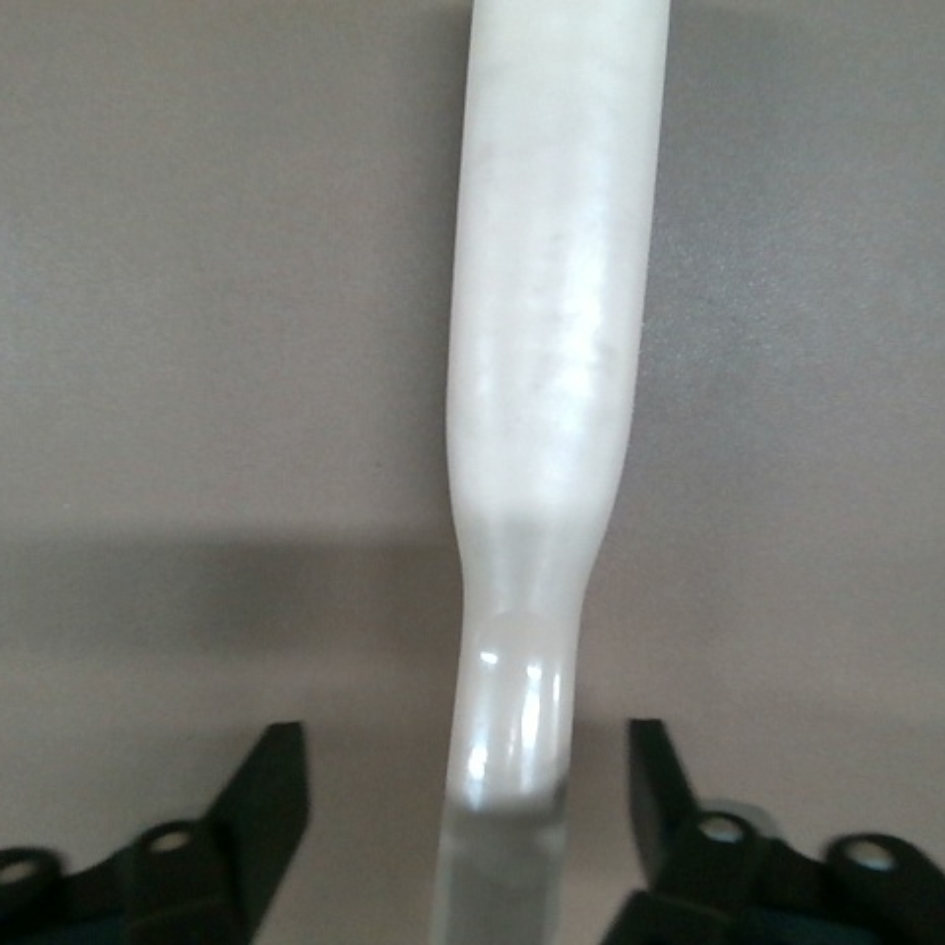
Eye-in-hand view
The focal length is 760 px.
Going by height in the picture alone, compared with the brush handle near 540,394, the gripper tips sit lower.
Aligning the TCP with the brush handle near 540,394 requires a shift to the right.
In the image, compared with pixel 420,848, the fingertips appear higher.
